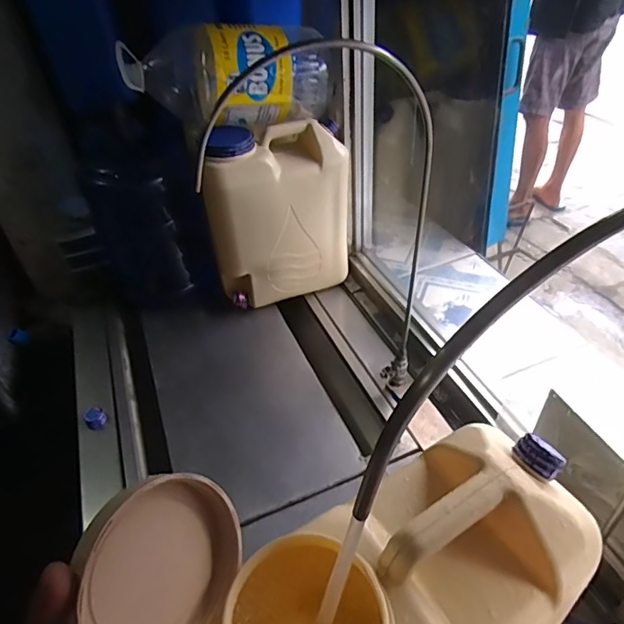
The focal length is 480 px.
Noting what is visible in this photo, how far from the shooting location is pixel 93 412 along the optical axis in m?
1.02

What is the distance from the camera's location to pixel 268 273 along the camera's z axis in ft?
3.87

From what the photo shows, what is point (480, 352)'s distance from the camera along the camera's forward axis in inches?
43.77

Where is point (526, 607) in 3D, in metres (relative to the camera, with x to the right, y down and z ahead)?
(0.175, 0.241, 0.389)

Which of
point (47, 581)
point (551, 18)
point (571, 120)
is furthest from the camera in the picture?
point (571, 120)

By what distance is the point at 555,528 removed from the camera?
0.38 meters

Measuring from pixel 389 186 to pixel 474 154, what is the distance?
246mm

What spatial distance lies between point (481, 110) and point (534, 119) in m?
1.14

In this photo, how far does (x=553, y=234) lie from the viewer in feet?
7.69

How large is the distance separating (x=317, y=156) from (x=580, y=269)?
1562 millimetres

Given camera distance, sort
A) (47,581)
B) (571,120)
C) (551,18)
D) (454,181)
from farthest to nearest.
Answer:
(571,120), (551,18), (454,181), (47,581)

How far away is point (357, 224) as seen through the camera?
1315 millimetres

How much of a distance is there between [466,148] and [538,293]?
0.98 m

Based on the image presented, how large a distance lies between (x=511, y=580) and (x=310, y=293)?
964 mm

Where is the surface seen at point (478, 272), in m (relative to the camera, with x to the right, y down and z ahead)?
(0.475, -0.113, 1.364)

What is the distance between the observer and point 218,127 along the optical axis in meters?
1.03

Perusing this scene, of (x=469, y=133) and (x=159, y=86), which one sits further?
(x=469, y=133)

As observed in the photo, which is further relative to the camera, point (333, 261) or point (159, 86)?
point (333, 261)

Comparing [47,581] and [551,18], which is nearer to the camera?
[47,581]

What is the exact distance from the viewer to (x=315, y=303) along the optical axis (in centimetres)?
129.7

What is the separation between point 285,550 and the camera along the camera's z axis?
1.258ft

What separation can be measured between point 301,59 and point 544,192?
1810 millimetres

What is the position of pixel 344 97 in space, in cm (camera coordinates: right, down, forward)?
(7.4, -49.0, 109.3)
